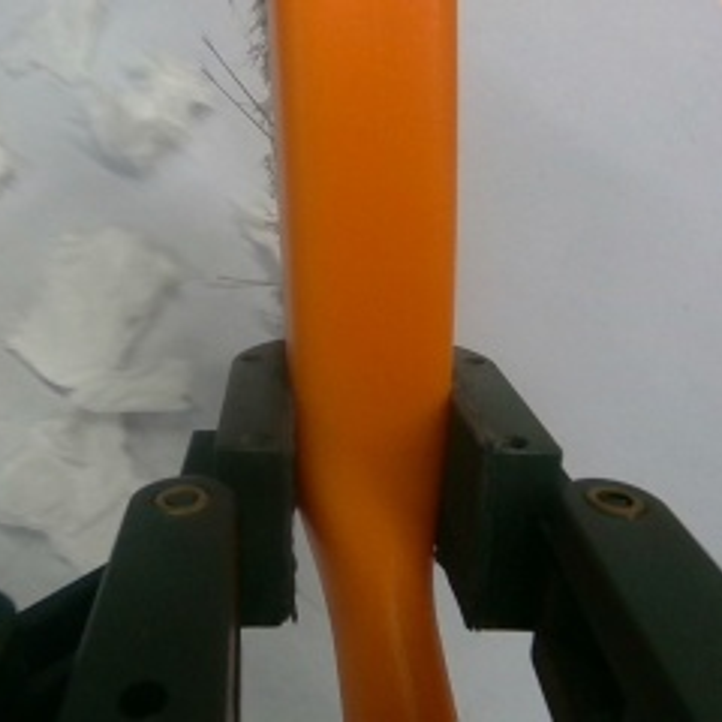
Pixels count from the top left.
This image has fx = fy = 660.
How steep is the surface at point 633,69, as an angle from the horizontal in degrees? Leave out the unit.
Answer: 0
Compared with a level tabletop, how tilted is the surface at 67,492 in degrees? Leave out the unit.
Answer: 9
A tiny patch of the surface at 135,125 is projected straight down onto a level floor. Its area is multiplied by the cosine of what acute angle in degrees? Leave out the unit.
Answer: 1
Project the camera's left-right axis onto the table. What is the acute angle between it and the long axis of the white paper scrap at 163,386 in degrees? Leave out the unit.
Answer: 7
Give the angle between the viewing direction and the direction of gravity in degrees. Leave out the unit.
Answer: 21
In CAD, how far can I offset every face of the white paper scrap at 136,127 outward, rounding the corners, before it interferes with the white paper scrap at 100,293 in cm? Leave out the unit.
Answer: 2.6
